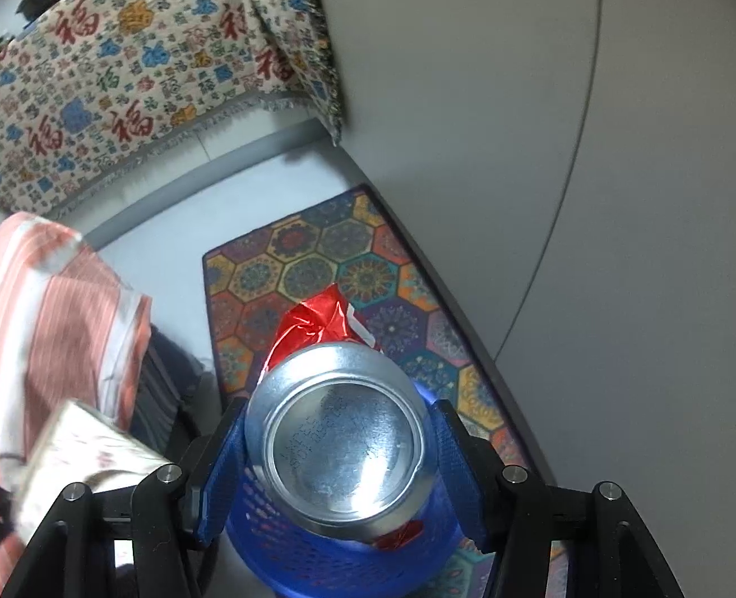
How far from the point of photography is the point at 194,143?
0.833 m

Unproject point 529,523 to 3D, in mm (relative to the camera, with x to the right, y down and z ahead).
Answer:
(36, 46, 56)

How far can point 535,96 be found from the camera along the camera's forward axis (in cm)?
19.7

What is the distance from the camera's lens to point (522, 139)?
0.238m

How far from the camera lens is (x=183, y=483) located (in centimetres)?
6.5

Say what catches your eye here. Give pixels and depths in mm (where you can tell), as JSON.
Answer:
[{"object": "rug", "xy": [298, 260], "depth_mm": 760}, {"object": "blue basket", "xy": [343, 574]}, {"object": "crushed can", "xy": [343, 440], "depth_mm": 96}]

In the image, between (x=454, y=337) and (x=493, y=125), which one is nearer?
(x=493, y=125)

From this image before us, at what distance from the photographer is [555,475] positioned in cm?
38.9

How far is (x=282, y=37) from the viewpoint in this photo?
1.783 ft

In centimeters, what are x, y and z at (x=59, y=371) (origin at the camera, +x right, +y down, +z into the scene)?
(-24.8, 5.5, 19.3)

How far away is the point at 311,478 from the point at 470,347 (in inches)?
21.82

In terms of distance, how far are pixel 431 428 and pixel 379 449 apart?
18 mm

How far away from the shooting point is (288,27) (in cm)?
50.6

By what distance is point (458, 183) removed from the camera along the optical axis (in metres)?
0.378

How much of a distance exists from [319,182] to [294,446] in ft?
2.947

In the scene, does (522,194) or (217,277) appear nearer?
(522,194)

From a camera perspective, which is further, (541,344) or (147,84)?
(147,84)

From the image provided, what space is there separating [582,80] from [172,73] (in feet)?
2.904
